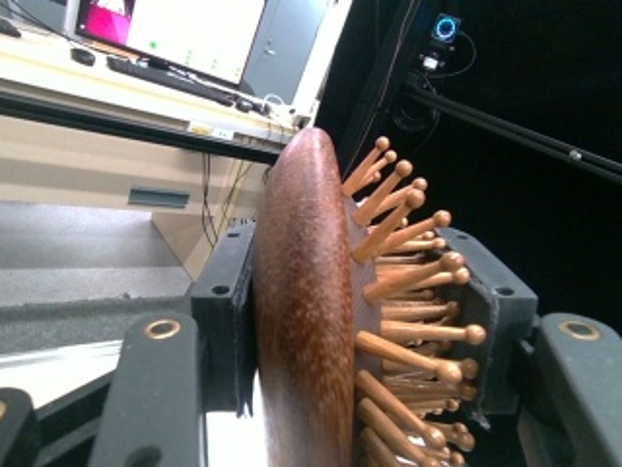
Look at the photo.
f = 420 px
**Need to know if the spot at (98, 279) is further from the camera than the spot at (70, 201). (Y/N)**
Y

**Need to know if the spot at (323, 267) is further from the camera than the spot at (61, 84). (Y/N)**
N

**Need to know if the spot at (418, 158) is further from the camera than the spot at (247, 146). (Y/N)**
Y

